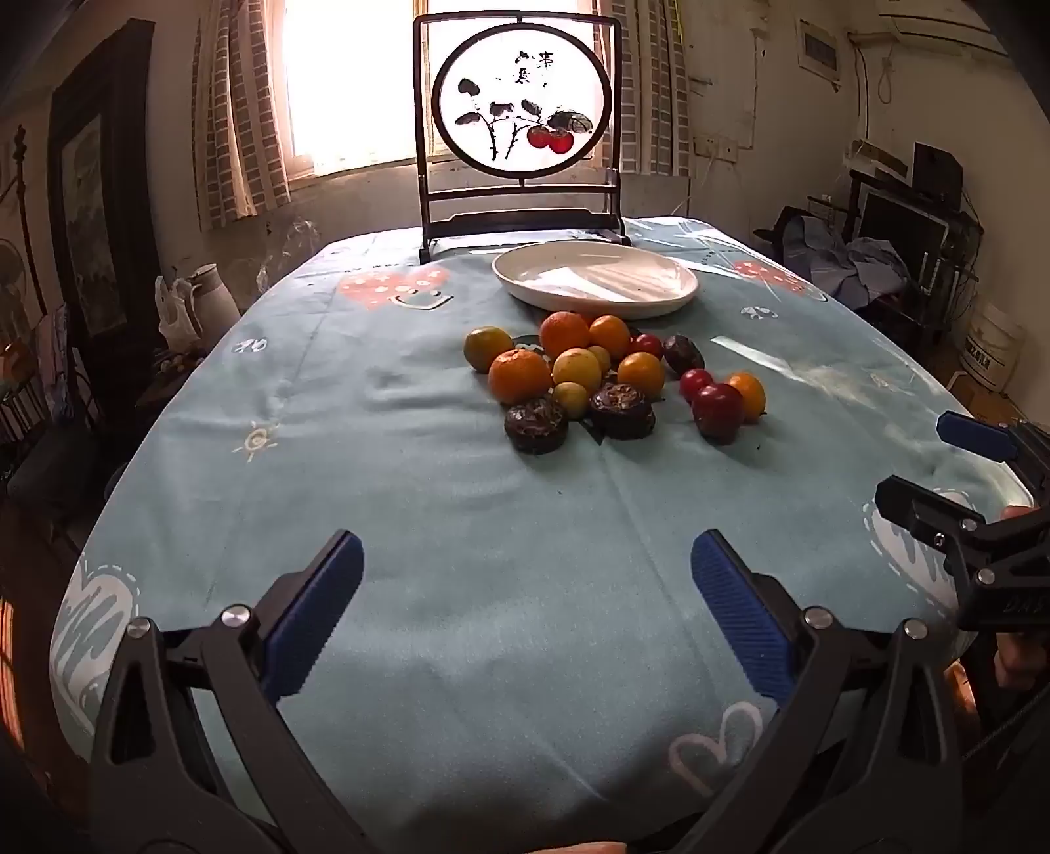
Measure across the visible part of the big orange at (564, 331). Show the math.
Real size: about 4.2 cm
Endpoints: (540, 340), (586, 324)
Apparent size = sqrt((586 - 540)^2 + (340 - 324)^2) = 49 px
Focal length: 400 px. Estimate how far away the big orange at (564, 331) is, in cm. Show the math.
Distance = focal length * real size / apparent size = 400 * 4.2 / 49 = 34.3 cm
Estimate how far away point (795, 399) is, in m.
0.295
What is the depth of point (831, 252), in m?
0.933
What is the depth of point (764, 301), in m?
0.452
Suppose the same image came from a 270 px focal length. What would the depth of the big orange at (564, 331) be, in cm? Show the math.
Distance = focal length * real size / apparent size = 270 * 4.2 / 49 = 23.1 cm
